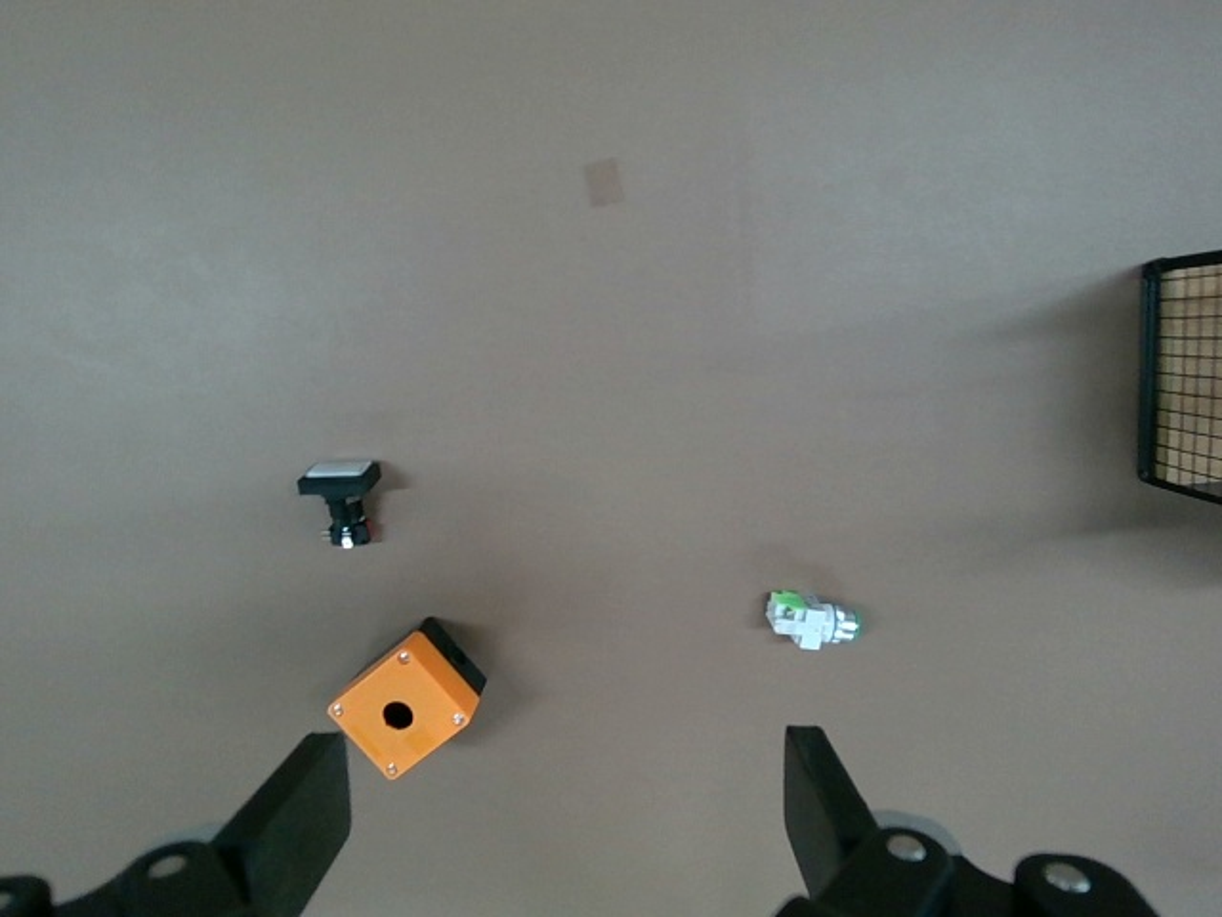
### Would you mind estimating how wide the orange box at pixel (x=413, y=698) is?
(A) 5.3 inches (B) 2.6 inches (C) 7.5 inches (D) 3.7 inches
D

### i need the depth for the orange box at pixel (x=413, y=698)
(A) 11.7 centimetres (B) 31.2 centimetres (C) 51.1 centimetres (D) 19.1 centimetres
C

